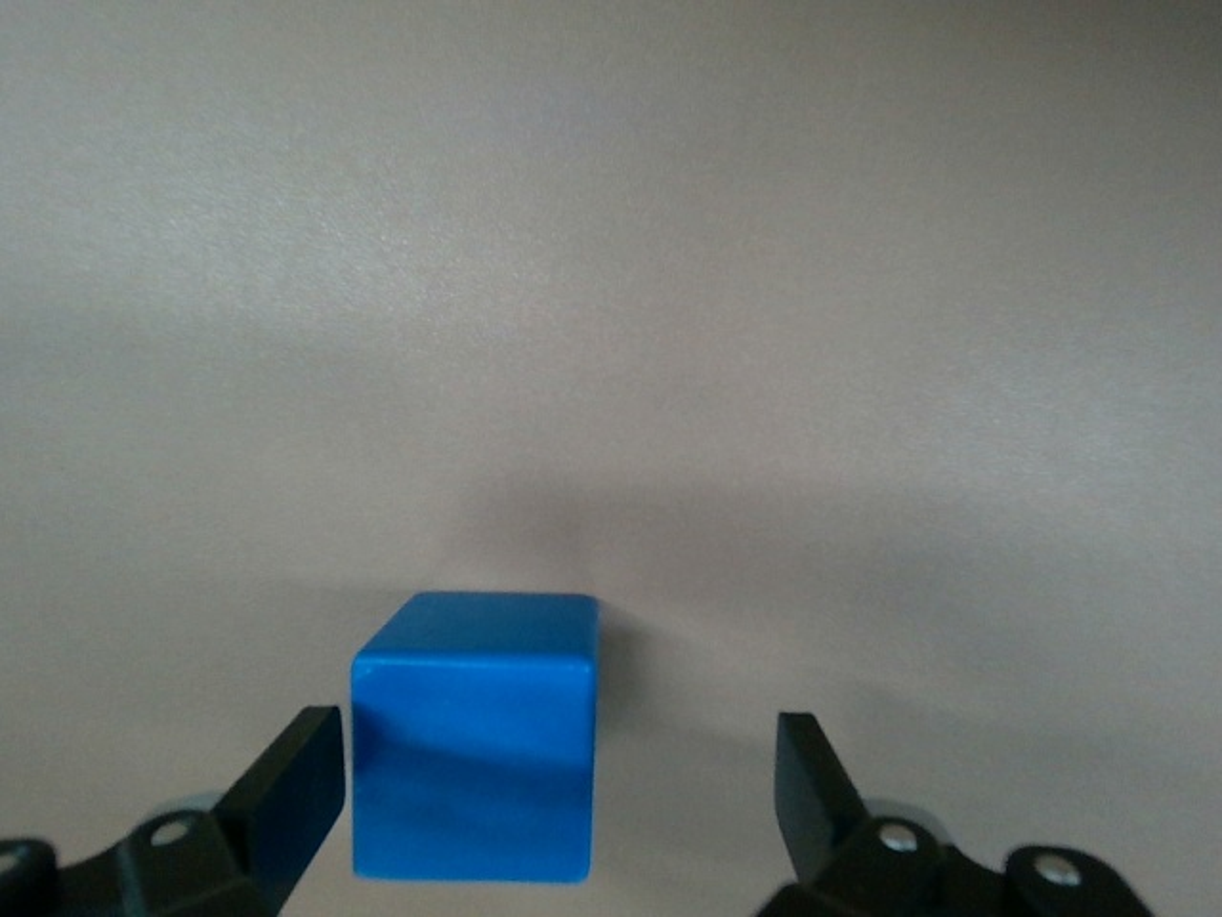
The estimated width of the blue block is forty-seven millimetres.
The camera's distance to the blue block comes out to one hundred forty-six millimetres.
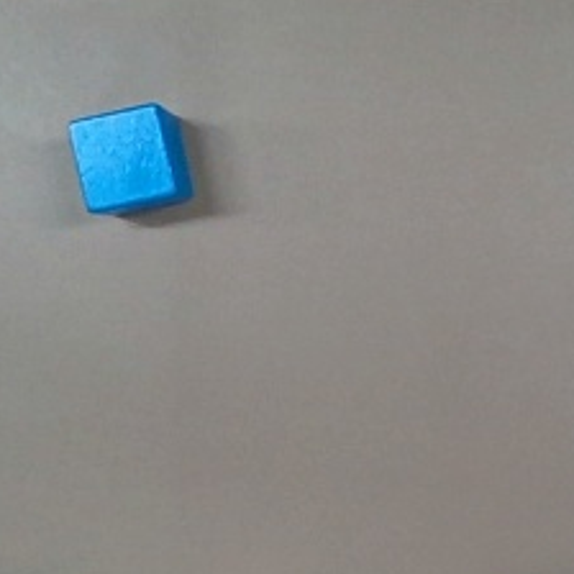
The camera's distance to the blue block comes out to five hundred sixteen millimetres.
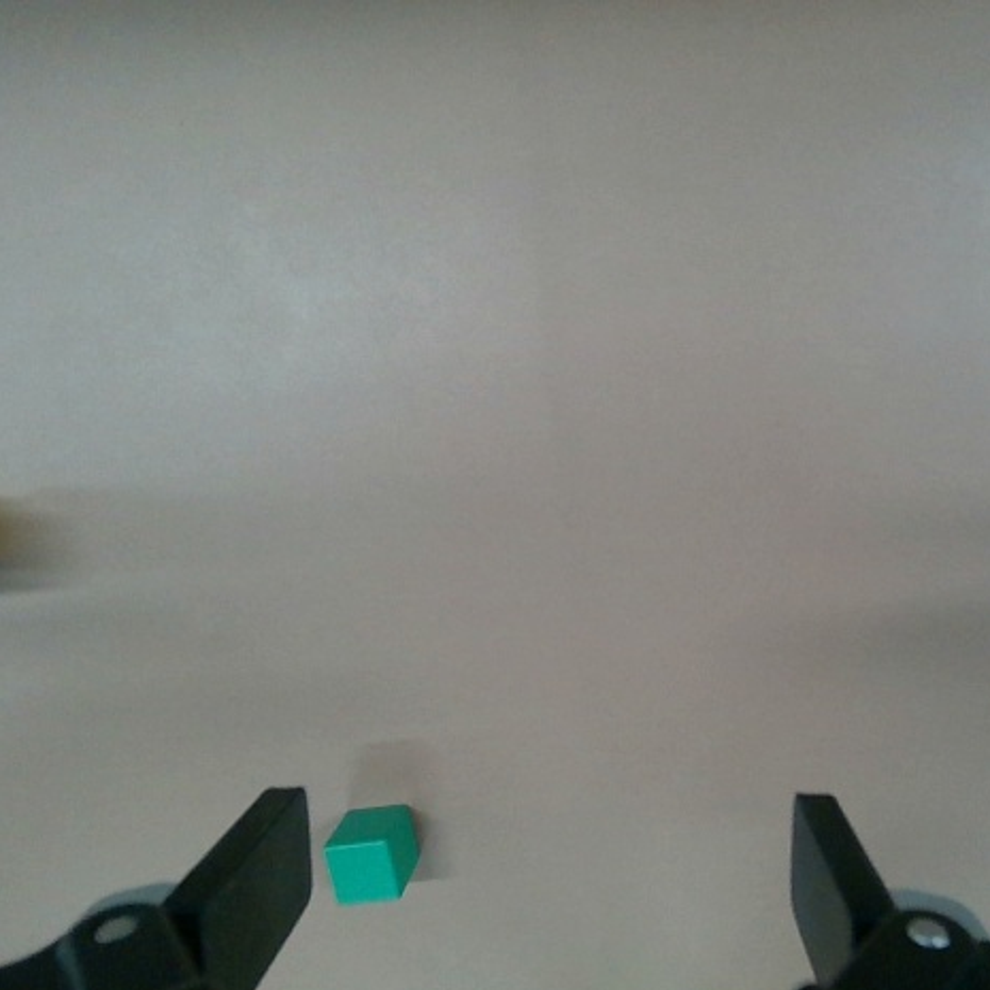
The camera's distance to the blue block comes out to five hundred eighty-two millimetres.
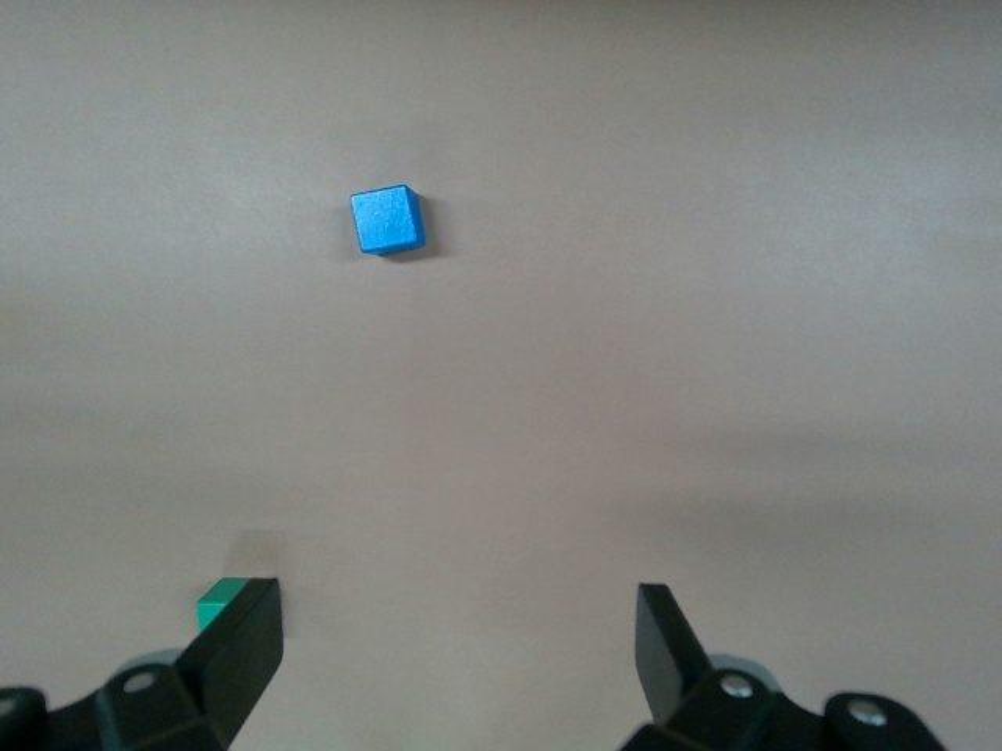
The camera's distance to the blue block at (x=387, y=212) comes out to five hundred six millimetres.
